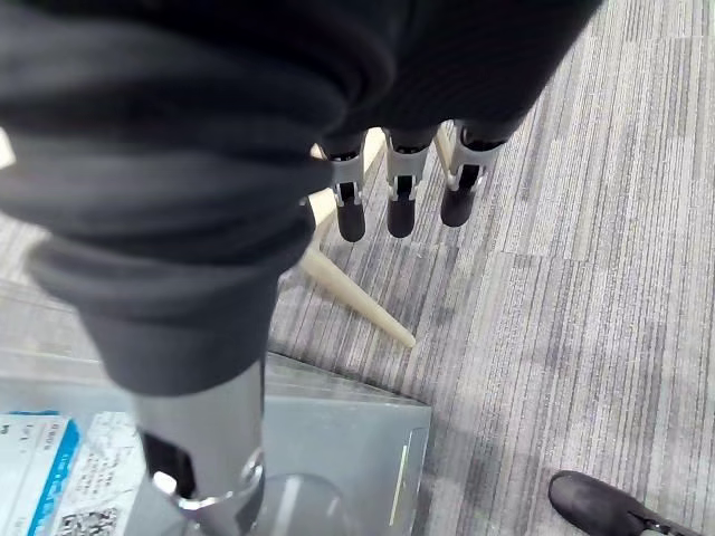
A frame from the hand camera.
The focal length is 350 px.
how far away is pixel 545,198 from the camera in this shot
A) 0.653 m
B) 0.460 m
A
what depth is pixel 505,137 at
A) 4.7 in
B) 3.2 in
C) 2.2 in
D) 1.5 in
A
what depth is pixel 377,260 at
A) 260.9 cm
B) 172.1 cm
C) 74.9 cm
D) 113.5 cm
C
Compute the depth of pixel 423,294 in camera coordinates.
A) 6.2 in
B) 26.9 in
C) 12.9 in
B
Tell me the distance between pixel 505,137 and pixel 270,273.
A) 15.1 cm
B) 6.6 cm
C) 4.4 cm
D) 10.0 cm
D
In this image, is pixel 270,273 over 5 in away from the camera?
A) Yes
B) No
B
